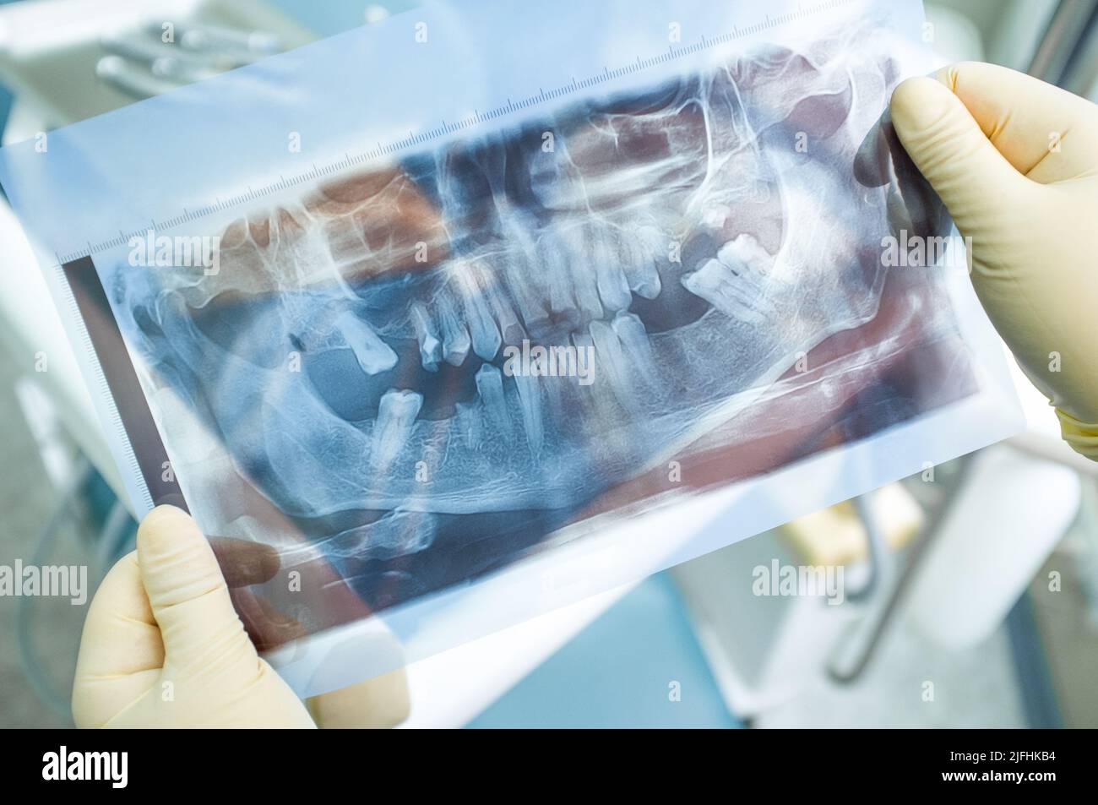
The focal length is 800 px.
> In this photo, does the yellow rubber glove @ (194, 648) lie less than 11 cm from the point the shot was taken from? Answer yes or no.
no
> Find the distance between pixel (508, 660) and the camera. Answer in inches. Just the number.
10.6
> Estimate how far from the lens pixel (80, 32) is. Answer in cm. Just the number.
25.7
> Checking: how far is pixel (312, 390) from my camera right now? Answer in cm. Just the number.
22.6
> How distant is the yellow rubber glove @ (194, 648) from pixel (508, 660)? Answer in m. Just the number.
0.099
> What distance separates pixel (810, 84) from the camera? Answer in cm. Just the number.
23.0
